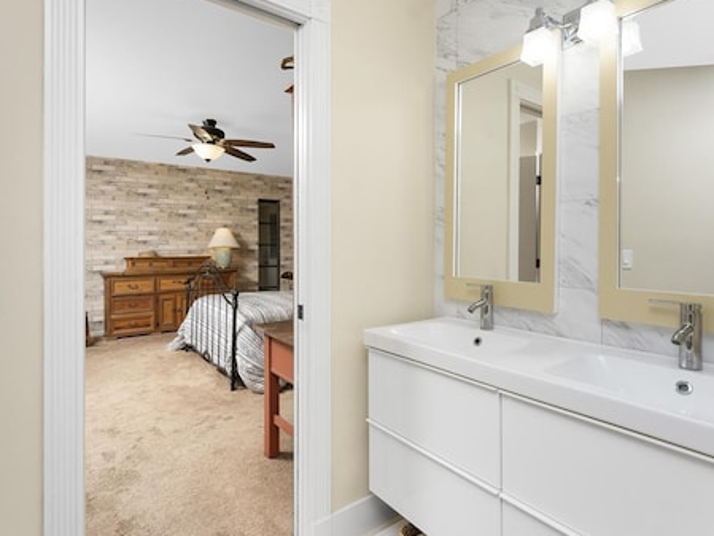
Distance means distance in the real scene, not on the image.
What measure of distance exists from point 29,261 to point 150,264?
5.29 metres

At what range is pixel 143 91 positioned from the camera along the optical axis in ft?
12.0

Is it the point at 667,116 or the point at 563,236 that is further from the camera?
the point at 563,236

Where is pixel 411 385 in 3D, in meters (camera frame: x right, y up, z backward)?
(0.21, -0.46, -1.65)

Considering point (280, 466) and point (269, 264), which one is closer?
point (280, 466)

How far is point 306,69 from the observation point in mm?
1654

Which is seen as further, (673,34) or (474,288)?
(474,288)

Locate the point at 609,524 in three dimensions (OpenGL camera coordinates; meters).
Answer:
(0.63, -0.64, -1.07)

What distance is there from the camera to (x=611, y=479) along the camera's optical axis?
106cm

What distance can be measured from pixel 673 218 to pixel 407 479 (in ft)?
4.51

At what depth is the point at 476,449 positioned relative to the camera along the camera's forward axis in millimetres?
1406

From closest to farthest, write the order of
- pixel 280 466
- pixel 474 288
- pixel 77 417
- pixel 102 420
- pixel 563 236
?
pixel 77 417
pixel 563 236
pixel 474 288
pixel 280 466
pixel 102 420

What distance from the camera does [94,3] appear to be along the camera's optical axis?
2318mm

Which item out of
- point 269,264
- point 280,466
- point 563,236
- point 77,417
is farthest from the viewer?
point 269,264

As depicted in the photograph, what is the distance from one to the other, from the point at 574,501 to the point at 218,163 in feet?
21.1

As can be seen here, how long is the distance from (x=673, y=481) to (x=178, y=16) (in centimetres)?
316

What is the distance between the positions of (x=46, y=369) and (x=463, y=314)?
167 centimetres

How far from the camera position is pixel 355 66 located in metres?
1.79

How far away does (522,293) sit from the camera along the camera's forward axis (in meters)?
1.78

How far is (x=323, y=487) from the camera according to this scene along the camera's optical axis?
1.81 meters

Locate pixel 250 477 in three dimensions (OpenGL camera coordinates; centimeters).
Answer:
(-62, -120, -241)

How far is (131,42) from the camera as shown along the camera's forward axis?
278cm

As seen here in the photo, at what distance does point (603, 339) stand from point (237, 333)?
307 cm
